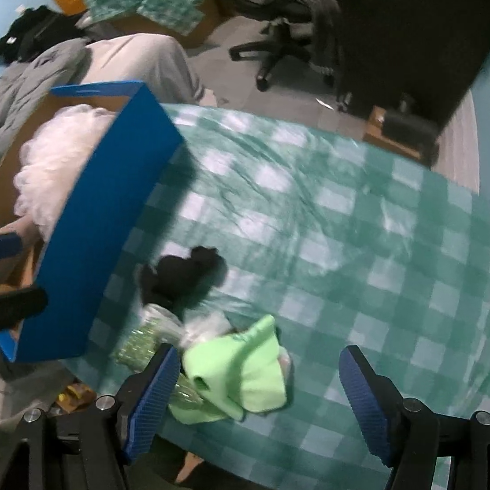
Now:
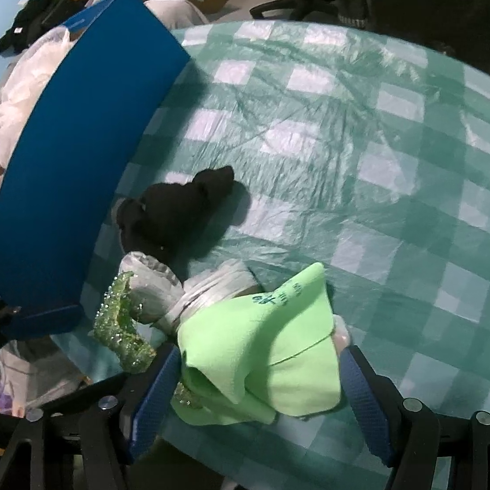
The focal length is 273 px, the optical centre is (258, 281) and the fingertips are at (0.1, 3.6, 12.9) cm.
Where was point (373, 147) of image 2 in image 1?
[312, 235]
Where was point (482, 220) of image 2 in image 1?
[386, 283]
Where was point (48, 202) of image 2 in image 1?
[75, 256]
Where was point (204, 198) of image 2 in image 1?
[198, 269]
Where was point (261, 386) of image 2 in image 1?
[236, 391]
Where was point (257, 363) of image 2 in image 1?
[234, 375]
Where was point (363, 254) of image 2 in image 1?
[300, 308]
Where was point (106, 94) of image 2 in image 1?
[120, 172]
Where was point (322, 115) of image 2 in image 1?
[279, 209]
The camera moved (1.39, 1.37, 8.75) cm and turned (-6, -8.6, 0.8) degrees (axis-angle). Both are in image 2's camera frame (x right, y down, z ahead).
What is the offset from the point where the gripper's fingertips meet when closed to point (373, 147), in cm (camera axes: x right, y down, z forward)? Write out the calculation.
Match in image 1: (312, 235)
Lens distortion: too large to triangulate
Depth: about 14.2 cm
Right of the camera: about 7.0 cm
Down from the camera: about -8.2 cm
From the fingertips = (right, down, depth) - fingertips = (7.0, -8.2, 14.2) - (0.1, 3.6, 12.9) = (6.9, -11.8, 1.3) cm
Is that point where the fingertips would close? no
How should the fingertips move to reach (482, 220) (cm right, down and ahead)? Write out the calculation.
Match in image 1: (386, 283)
Lens distortion: too large to triangulate
Depth: about 12.0 cm
Right of the camera: about 13.6 cm
Down from the camera: about -3.7 cm
From the fingertips = (right, down, depth) - fingertips = (13.6, -3.7, 12.0) - (0.1, 3.6, 12.9) = (13.5, -7.3, -0.9) cm
Is that point where the fingertips would close? no
